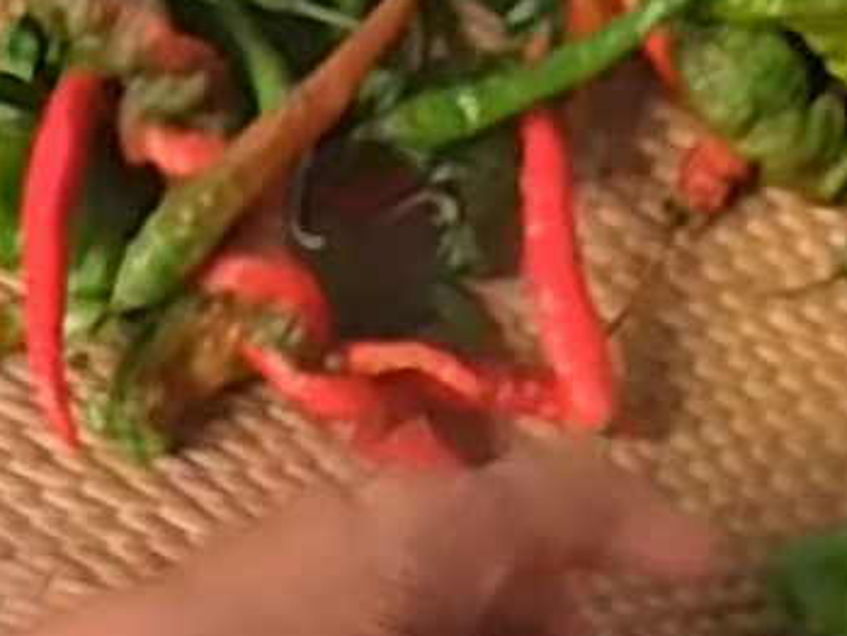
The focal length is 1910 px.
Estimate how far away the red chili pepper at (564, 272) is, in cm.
46.7
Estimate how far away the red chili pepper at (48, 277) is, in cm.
44.6
